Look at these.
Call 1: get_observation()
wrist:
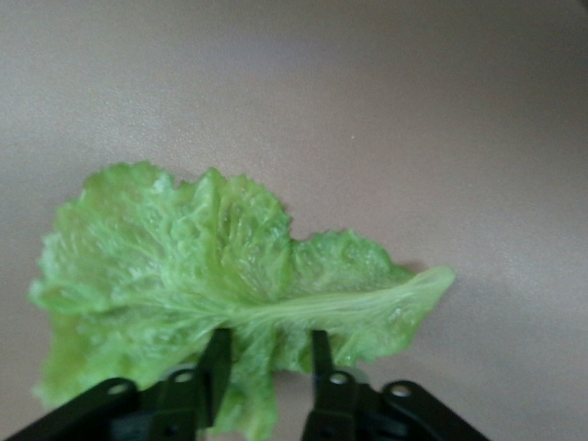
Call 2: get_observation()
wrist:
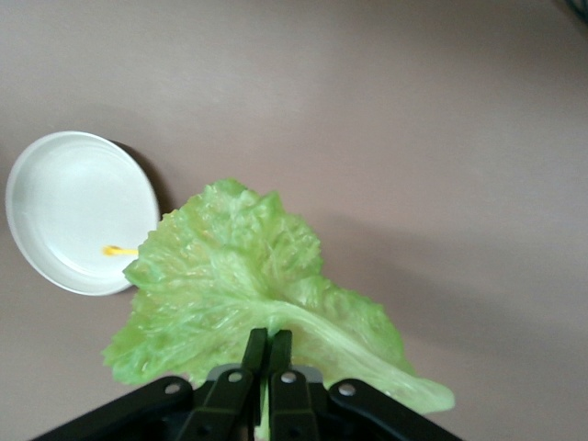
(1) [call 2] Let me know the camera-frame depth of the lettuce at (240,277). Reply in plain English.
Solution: Estimated at 169 mm.
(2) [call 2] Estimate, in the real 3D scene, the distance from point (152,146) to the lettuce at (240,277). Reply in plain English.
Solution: I'd say 310 mm.
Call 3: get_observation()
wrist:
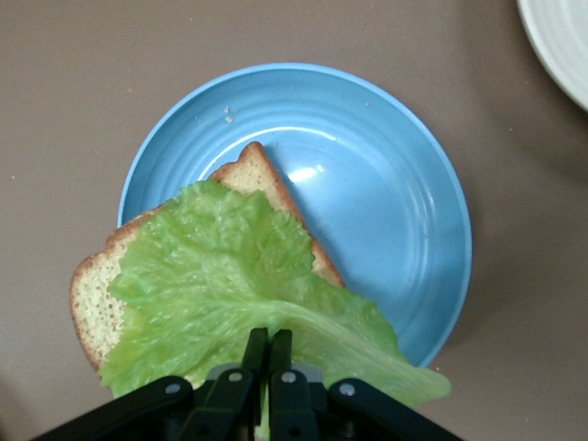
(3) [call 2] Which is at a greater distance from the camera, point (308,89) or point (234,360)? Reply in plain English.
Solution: Point (308,89) is further.
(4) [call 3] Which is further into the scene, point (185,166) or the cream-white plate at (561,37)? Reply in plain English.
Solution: The more distant is point (185,166).
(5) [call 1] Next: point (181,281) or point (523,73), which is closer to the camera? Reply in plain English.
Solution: Point (181,281) is nearer.
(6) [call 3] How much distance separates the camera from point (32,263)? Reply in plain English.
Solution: The depth is 265 mm.
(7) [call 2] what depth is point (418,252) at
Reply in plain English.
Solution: Point (418,252) sits about 395 mm away.
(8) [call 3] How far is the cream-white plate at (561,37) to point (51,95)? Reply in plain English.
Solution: My estimate is 309 mm.
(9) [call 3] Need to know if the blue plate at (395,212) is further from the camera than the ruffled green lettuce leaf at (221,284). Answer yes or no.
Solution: Yes
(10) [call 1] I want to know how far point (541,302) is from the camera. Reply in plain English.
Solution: I'd say 164 mm.
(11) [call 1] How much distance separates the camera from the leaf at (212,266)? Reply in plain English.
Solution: Roughly 143 mm.
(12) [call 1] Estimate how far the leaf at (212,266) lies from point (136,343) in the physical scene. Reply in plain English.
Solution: 43 mm
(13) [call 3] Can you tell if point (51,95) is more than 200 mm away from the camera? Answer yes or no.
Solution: Yes
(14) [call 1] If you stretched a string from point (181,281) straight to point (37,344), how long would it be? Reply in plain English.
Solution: 82 mm or so.
